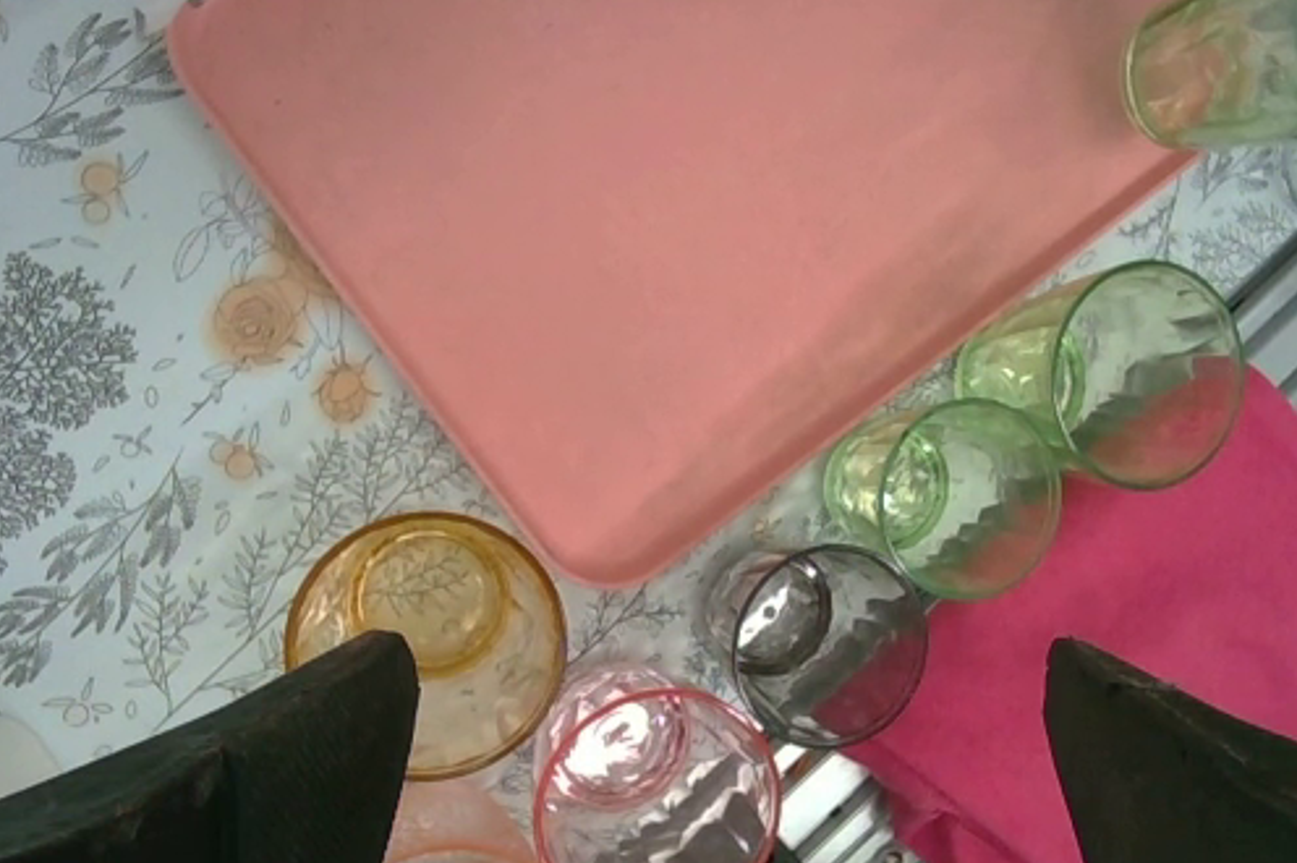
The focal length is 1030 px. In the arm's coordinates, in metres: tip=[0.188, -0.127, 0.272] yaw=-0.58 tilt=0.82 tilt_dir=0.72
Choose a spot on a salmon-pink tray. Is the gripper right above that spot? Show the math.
Salmon-pink tray: pixel (660, 179)
Where the gripper would land: (552, 522)
Offset right in the picture: about 0.044 m
Offset up in the picture: about 0.134 m
Picture right, in the arm's axes = (cos(yaw), sin(yaw)) = (cos(-0.58), sin(-0.58)) = (0.836, -0.548)
Picture up, in the arm's axes = (-sin(yaw), cos(yaw)) = (0.548, 0.836)
Move = offset right * picture right + offset up * picture up = 0.044 * (0.836, -0.548) + 0.134 * (0.548, 0.836) = (0.110, 0.088) m
Goal = tip + move = (0.188, -0.127) + (0.110, 0.088) = (0.298, -0.039) m
Length of the move = sqrt(0.110^2 + 0.088^2) = 0.141 m
Lined up (within 0.02 m)? 0.141 >= 0.02, so no
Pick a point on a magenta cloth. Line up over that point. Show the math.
Magenta cloth: pixel (1253, 584)
Where the gripper would land: (552, 522)
Offset right in the picture: about 0.304 m
Offset up in the picture: about -0.034 m
Picture right, in the arm's axes = (cos(yaw), sin(yaw)) = (cos(-0.58), sin(-0.58)) = (0.836, -0.548)
Picture up, in the arm's axes = (-sin(yaw), cos(yaw)) = (0.548, 0.836)
Move = offset right * picture right + offset up * picture up = 0.304 * (0.836, -0.548) + (-0.034) * (0.548, 0.836) = (0.236, -0.195) m
Goal = tip + move = (0.188, -0.127) + (0.236, -0.195) = (0.424, -0.322) m
Length of the move = sqrt(0.236^2 + (-0.195)^2) = 0.306 m
Already lined up (within 0.02 m)? 0.306 >= 0.02, so no
